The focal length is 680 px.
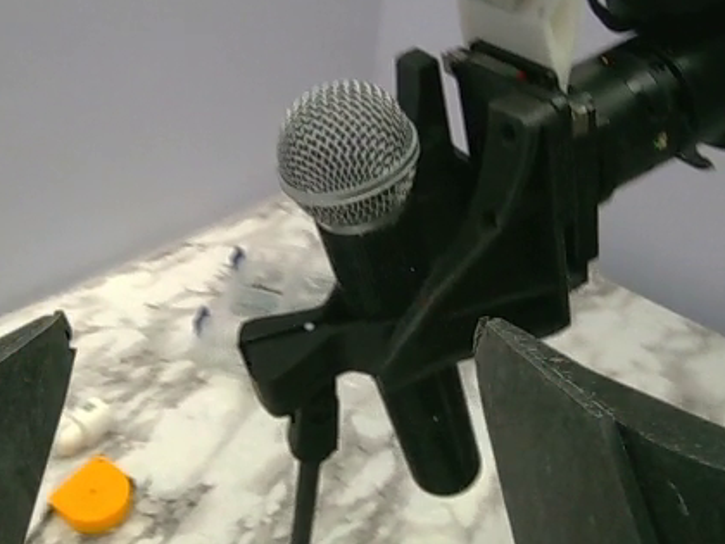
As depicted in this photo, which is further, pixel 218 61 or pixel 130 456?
pixel 218 61

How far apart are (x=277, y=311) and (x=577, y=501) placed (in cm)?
66.9

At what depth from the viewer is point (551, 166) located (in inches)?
9.13

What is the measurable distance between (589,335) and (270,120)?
19.41 inches

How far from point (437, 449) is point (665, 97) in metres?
0.183

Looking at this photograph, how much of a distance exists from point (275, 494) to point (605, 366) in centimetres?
38.6

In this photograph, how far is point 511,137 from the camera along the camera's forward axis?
9.22 inches

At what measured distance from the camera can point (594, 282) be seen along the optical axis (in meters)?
0.879

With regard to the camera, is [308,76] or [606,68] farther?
[308,76]

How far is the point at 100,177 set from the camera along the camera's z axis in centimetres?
75.3

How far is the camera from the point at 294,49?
0.897 m

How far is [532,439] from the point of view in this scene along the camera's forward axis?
0.118 m

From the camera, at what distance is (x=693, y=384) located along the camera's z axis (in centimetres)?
74.3

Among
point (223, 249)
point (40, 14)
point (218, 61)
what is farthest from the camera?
point (223, 249)

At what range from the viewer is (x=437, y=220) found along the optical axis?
0.279 m

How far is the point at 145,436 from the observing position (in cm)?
61.6

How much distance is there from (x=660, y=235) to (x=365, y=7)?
19.76 inches

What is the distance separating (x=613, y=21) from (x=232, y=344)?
1.742 feet

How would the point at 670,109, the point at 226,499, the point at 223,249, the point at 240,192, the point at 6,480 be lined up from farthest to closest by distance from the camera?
1. the point at 240,192
2. the point at 223,249
3. the point at 226,499
4. the point at 670,109
5. the point at 6,480

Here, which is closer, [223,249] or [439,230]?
[439,230]

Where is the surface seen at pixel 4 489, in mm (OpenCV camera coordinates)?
(-63, 38, 113)

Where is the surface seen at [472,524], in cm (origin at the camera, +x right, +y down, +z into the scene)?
(9.0, 21.0, 57.8)

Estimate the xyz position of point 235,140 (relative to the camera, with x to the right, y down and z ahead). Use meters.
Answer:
(-0.170, -0.176, 0.890)
